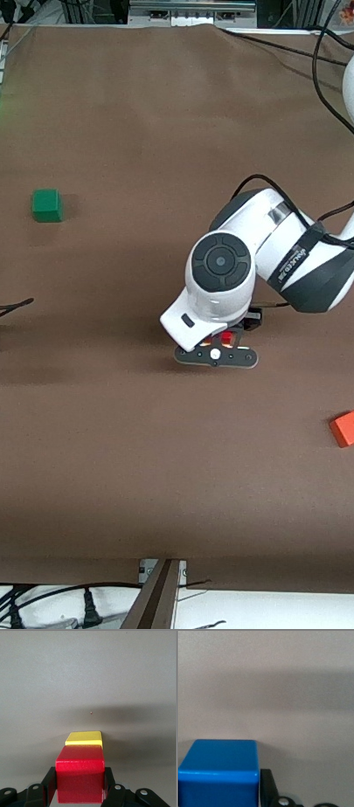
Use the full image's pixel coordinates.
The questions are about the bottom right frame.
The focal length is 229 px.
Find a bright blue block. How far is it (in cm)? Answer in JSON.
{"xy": [218, 788], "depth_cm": 13.6}
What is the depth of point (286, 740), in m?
0.179
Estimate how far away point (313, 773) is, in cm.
18.5
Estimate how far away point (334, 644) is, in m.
0.163
